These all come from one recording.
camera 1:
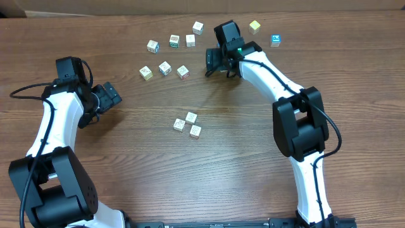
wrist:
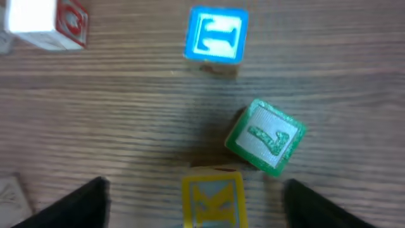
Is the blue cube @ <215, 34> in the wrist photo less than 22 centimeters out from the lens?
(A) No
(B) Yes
B
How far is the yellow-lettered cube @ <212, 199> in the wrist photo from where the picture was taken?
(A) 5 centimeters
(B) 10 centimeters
B
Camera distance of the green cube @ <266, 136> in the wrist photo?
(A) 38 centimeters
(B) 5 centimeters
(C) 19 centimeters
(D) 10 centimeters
D
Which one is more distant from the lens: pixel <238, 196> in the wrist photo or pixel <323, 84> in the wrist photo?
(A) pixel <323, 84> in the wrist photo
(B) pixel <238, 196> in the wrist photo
A
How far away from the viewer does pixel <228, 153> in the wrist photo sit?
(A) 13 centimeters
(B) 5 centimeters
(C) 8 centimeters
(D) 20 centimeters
A
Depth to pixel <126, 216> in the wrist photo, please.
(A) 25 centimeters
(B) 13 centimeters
B
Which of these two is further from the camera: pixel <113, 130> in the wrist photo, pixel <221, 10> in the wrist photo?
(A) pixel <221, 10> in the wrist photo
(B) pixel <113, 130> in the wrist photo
B
